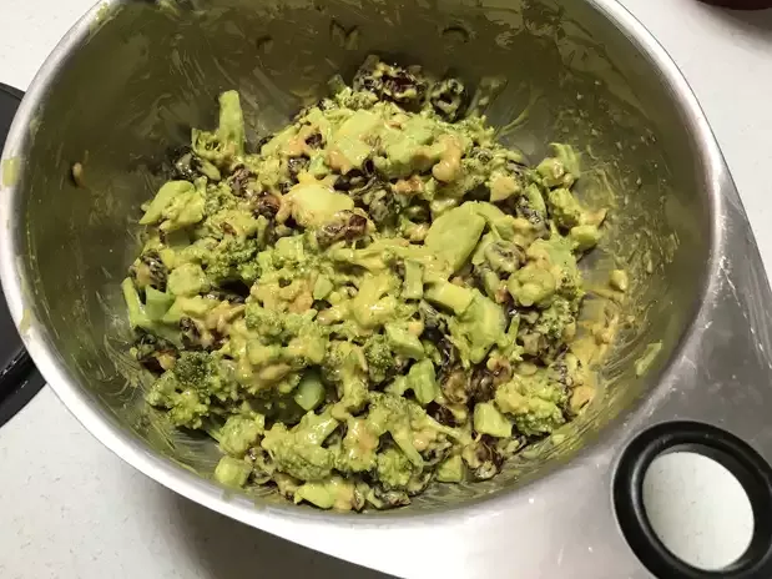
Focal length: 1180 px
Can you estimate how wide the broccoli salad located at (x=366, y=292) actually is?
A: 25.2 centimeters B: 16.5 centimeters C: 38.6 centimeters D: 10.8 centimeters
B

distance from camera to the broccoli salad located at (x=366, y=292)?
A: 82.5 centimeters B: 21.9 centimeters C: 42.5 centimeters
C

